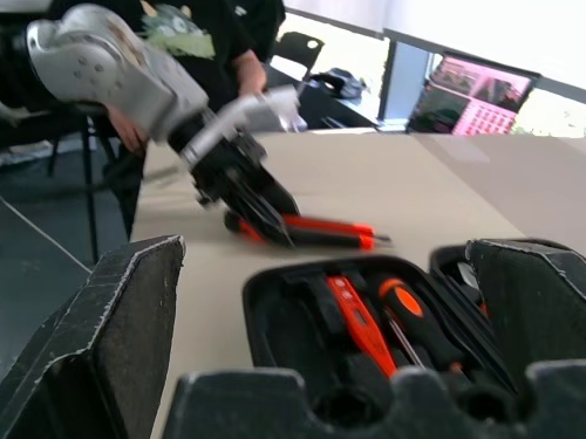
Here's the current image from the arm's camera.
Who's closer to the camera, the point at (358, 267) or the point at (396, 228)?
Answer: The point at (358, 267), I think.
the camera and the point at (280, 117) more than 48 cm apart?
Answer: no
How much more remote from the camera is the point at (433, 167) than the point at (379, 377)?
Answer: It's 36 cm deeper.
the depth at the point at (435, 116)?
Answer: It's 112 cm away.
